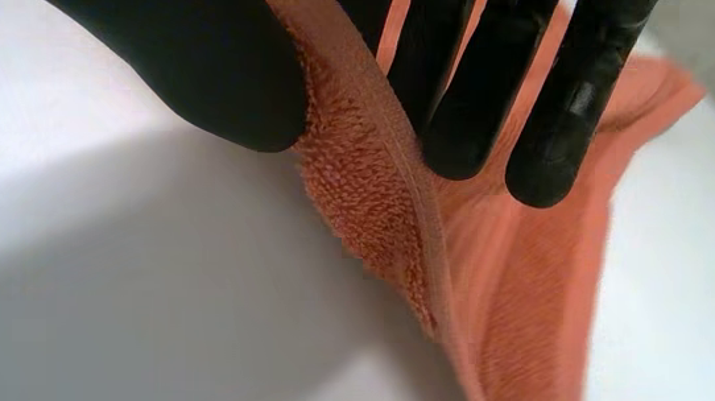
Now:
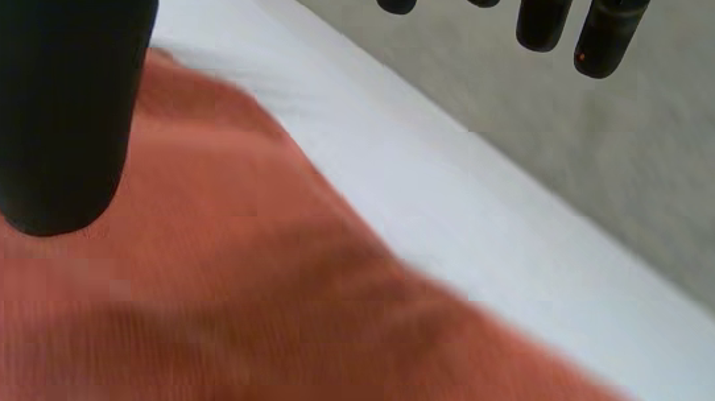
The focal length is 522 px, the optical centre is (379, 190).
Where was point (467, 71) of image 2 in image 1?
out of view
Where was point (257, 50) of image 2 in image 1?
out of view
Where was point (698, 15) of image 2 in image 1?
out of view
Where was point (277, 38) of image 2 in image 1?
out of view
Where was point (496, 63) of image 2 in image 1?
out of view
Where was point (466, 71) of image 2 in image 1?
out of view
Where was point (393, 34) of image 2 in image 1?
out of view
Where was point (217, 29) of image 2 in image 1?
out of view
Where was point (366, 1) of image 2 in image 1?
out of view
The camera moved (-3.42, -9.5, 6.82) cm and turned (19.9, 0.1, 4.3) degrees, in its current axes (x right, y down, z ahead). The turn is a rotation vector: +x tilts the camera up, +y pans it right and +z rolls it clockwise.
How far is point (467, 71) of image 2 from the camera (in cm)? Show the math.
Match in image 1: out of view, so can't triangulate
Depth by eye ~ 70.8 cm
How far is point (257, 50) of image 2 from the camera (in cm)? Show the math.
Match in image 1: out of view, so can't triangulate
Depth by eye ~ 54.3 cm
